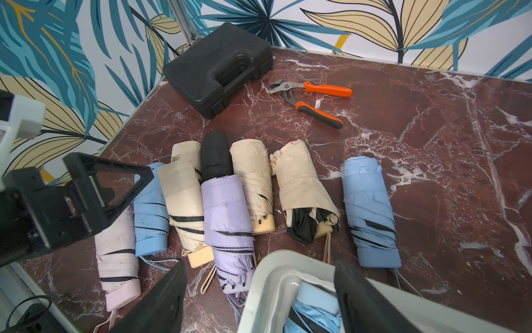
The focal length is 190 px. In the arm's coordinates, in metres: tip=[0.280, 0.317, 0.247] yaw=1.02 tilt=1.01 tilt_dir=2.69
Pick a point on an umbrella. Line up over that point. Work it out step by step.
Umbrella: pixel (368, 207)
Where the gripper would land: (277, 276)
Gap right in the image ≈ 0.132 m
Gap up in the image ≈ 0.088 m
Image right, in the arm's axes = (cos(yaw), sin(yaw)) = (cos(1.02), sin(1.02)) = (0.523, 0.852)
Image up, in the arm's axes = (-sin(yaw), cos(yaw)) = (-0.852, 0.523)
Move = gap right · image right + gap up · image up = 0.132 · (0.523, 0.852) + 0.088 · (-0.852, 0.523) = (-0.006, 0.158) m
Target = tip + move = (0.280, 0.317) + (-0.006, 0.158) = (0.274, 0.475) m
Length of the move = √((-0.006)² + 0.158²) = 0.158 m
Lined up before moving (within 0.02 m)? 0.158 ≥ 0.02, so no
